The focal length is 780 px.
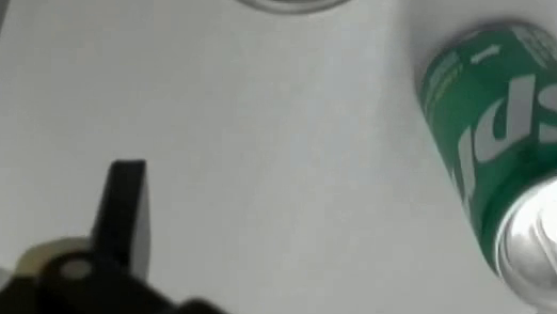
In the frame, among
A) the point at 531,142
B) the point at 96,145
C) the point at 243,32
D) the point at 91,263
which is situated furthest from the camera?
the point at 96,145

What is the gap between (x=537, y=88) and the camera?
248 millimetres

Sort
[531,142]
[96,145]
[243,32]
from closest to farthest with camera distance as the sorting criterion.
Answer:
[531,142], [243,32], [96,145]

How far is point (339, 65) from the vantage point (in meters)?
0.31

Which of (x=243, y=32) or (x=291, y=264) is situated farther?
(x=291, y=264)

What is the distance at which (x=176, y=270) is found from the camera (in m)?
0.36

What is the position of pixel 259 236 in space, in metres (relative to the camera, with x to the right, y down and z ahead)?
(-0.009, 0.035, 0.351)

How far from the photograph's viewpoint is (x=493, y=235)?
0.23 metres

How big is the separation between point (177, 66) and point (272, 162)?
0.193 feet

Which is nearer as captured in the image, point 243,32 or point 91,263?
point 91,263

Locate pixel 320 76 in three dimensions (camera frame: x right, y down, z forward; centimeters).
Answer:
(1.6, -3.2, 31.2)

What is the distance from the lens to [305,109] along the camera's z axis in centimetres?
32.0

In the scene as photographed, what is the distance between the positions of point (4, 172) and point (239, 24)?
12.4 centimetres

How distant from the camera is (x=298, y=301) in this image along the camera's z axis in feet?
1.22

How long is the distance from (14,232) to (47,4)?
0.368ft

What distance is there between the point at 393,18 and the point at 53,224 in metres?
0.17

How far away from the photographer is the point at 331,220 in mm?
347

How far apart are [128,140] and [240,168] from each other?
49 mm

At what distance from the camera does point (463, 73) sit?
277mm

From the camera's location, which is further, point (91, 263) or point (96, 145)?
point (96, 145)

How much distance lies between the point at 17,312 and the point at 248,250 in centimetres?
24.8

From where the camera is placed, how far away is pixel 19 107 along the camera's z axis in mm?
317

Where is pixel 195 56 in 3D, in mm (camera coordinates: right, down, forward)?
(-33, -40, 307)
